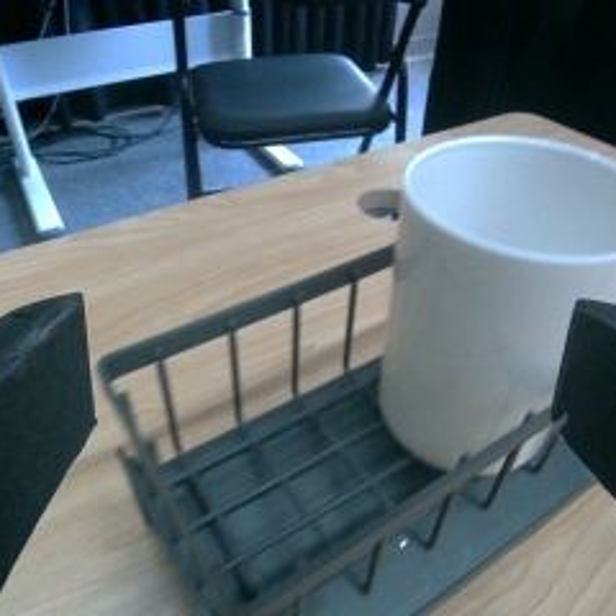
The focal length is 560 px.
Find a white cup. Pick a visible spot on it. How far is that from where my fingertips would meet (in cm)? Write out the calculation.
Where the fingertips would meet: at (319, 345), depth ≈ 11.4 cm
White cup: at (512, 288), depth ≈ 14.2 cm
Forward = object depth − fingertip depth = 14.2 − 11.4 = 2.8 cm
Right of the fingertips ≈ 5.2 cm
Down from the fingertips ≈ -1.3 cm
Total distance = √(forward² + right² + down²) = √(2.8² + 5.2² + (-1.3)²) = 6.0 cm
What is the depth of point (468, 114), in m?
1.394
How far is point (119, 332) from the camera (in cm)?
33.5
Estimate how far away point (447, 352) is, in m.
0.167
